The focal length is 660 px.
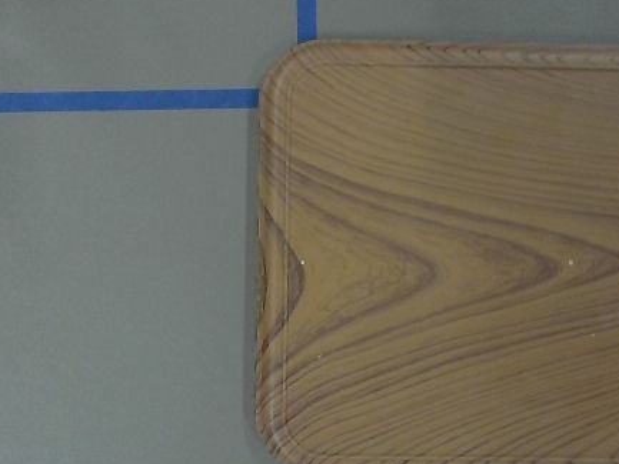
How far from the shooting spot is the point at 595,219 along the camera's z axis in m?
0.338

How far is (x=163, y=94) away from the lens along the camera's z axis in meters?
0.327

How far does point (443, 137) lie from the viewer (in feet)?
1.085

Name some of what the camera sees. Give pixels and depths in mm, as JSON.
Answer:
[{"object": "brown wooden board", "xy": [482, 266], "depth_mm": 332}]

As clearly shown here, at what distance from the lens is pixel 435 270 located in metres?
0.331

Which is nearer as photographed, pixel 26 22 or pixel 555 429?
pixel 26 22

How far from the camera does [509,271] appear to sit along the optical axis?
33.2cm

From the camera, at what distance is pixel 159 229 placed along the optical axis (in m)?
0.328

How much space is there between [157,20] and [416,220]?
163 millimetres

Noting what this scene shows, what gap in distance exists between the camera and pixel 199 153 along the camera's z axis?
32.9 cm

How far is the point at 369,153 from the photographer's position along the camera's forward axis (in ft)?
1.077

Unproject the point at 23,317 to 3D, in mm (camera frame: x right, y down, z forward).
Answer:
(-142, 43, 323)

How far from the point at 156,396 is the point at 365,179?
14.9 centimetres

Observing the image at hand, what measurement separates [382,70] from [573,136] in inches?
3.90

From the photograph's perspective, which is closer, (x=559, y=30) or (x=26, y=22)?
(x=26, y=22)

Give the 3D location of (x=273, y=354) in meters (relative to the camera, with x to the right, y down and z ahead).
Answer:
(-0.018, 0.060, 0.330)

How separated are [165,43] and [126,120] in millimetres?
44
